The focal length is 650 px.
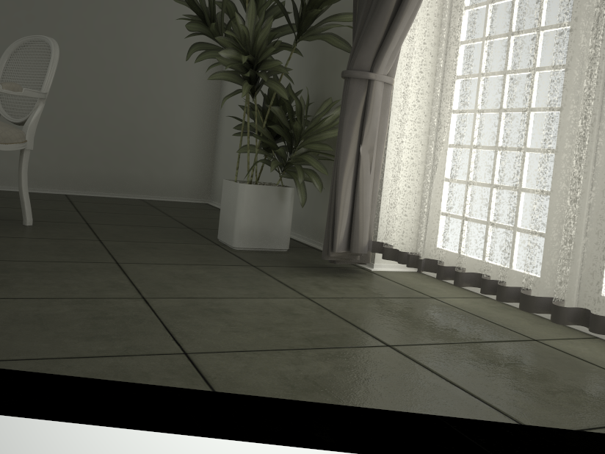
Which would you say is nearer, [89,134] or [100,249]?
[100,249]

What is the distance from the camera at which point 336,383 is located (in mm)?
1600

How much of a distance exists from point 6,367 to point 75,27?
4458 mm

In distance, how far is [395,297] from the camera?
105 inches

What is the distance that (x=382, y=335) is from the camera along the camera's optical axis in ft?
6.81

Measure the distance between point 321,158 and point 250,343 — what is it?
189 cm

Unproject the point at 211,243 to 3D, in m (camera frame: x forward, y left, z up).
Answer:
(3.60, 0.50, -0.09)

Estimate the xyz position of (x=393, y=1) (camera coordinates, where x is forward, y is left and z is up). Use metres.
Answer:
(2.69, -0.39, 0.96)

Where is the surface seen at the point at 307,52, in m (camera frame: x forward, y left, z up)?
(4.15, -0.03, 1.13)

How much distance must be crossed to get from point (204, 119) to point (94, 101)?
0.96 metres

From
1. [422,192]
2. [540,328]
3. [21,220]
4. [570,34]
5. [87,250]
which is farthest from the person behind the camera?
[21,220]

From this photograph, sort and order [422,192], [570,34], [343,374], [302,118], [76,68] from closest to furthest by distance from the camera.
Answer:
[343,374] → [570,34] → [422,192] → [302,118] → [76,68]

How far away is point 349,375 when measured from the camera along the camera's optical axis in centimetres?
167

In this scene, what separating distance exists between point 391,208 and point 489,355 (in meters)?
1.12

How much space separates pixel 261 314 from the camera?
219 cm

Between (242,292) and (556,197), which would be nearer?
(556,197)

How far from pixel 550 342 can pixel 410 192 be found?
0.95 m

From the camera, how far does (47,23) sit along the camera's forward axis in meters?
5.21

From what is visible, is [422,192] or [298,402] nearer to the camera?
[298,402]

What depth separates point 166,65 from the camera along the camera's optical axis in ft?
18.5

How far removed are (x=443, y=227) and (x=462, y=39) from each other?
2.55 feet

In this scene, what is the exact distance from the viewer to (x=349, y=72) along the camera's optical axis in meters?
2.89

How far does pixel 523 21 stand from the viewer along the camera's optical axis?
2.27m
